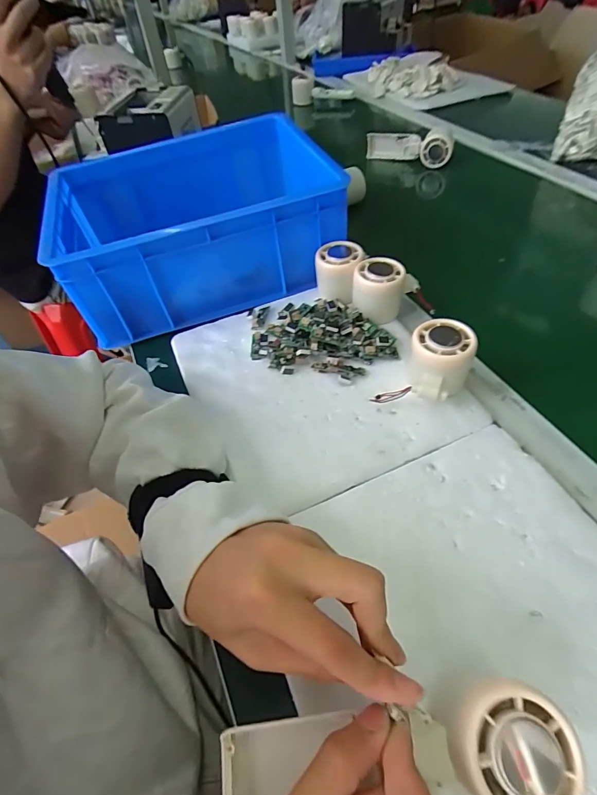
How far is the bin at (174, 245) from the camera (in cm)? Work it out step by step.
Edges: (41, 263), (347, 179)
Actual span ≈ 42.3 cm
Apparent span = √((347 − 41)² + (263 − 179)²) = 317 px
Focal length ≈ 410 px
Depth = focal length × actual span ÷ apparent span = 410 × 42.3 ÷ 317 = 54.7 cm
